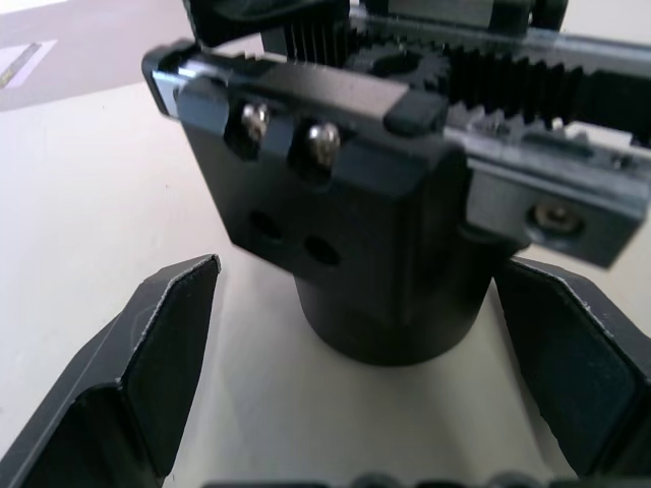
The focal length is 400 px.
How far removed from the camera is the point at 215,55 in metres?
0.07

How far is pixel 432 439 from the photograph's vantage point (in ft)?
0.27

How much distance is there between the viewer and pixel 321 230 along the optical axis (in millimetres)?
58

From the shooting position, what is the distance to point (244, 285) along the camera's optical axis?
0.375 feet

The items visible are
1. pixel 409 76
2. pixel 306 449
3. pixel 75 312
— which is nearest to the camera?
pixel 409 76

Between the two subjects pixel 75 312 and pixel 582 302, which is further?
pixel 75 312

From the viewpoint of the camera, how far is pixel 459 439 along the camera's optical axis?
82mm

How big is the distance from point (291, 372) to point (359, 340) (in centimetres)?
2.1

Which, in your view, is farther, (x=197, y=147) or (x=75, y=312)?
(x=75, y=312)

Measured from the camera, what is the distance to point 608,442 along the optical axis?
6.1 centimetres

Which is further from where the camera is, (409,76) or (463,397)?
(463,397)

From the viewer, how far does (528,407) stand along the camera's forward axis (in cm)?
8.6

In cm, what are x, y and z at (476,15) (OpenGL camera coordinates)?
(2.6, 3.8, -6.5)

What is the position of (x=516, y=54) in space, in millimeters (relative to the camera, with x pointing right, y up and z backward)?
(31, 30, -62)

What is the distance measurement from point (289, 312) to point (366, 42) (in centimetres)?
6.8

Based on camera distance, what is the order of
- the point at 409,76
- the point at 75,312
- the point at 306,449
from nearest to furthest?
the point at 409,76 → the point at 306,449 → the point at 75,312

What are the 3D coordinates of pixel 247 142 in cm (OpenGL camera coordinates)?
(-1.1, 1.5, -6.0)

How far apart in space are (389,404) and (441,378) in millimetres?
14

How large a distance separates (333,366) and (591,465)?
53 mm

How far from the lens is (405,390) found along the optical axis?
0.09m

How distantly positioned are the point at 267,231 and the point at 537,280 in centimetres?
5.4

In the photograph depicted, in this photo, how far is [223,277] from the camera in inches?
4.62

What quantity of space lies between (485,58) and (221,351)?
0.286 ft
